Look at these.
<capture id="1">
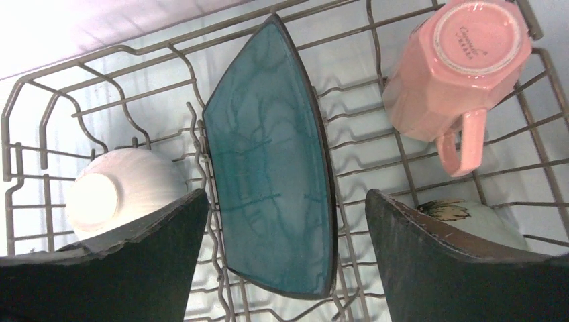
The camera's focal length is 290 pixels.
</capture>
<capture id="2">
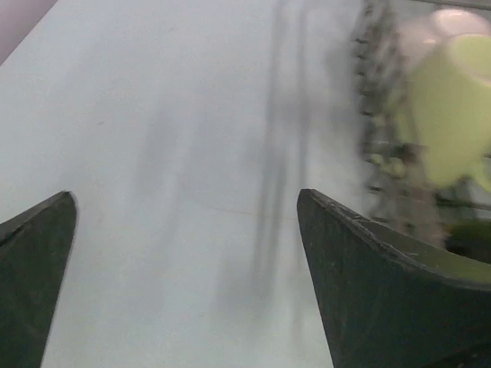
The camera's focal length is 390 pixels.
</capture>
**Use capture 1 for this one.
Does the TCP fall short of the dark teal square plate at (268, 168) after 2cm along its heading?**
yes

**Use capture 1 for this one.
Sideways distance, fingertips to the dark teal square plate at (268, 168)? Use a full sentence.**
The left-right offset of the dark teal square plate at (268, 168) with respect to the end effector is 1.1cm left.

